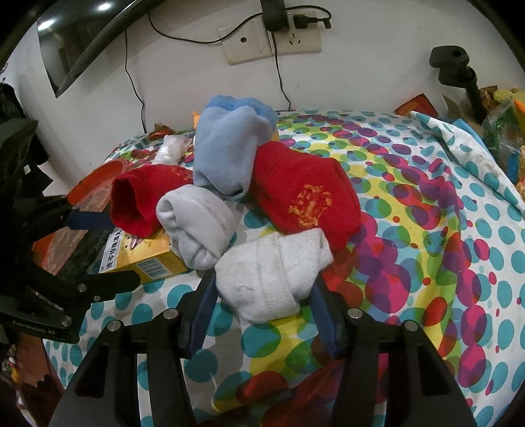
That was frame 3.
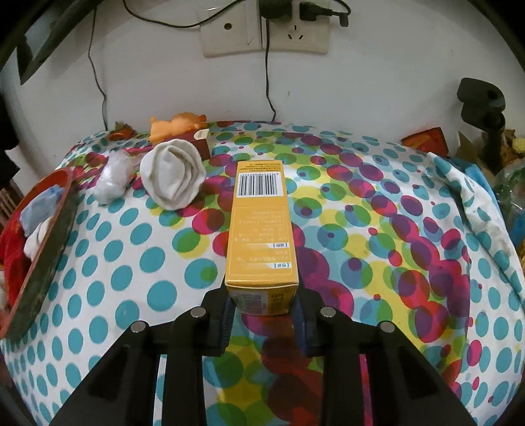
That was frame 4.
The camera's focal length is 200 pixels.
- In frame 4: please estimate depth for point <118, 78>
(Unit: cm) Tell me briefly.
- Somewhere near 23.1cm.
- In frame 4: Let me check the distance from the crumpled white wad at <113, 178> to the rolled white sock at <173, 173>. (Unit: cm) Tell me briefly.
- Roughly 9.0cm.
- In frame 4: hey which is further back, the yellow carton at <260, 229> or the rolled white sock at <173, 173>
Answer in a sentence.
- The rolled white sock is the more distant one.
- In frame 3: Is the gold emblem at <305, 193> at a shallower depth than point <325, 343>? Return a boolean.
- False
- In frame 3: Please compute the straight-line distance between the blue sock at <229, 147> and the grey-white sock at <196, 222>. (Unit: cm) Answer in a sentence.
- It's about 6.0cm.
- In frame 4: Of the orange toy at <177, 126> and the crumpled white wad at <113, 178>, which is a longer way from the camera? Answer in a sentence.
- The orange toy is further away.
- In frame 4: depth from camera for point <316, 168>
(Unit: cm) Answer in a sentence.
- The camera is 20.2cm from point <316, 168>.
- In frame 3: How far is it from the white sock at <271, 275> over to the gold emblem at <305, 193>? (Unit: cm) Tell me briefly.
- approx 6.1cm
